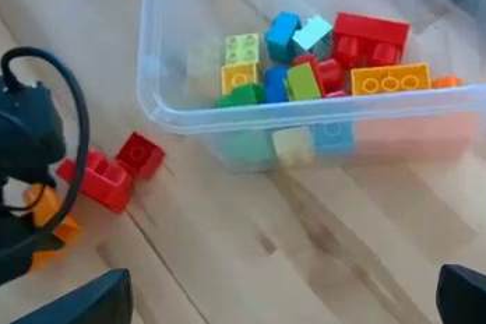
**Question:** Pick the item nearer the photo's left edge: the red studded block at (141,155) or the small blue block at (285,24)?
**Answer:** the red studded block

**Question:** Explaining to a person looking back at the camera: is the red studded block at (141,155) on their right or left relative to the small blue block at (285,24)?
**Answer:** right

**Question:** With y measured downward from the top of the image, whose center has the lower y number, the small blue block at (285,24) or the red studded block at (141,155)?
**Answer:** the small blue block

**Question:** Which has less clearance from the photo's top edge, the small blue block at (285,24) or the red studded block at (141,155)?
**Answer:** the small blue block

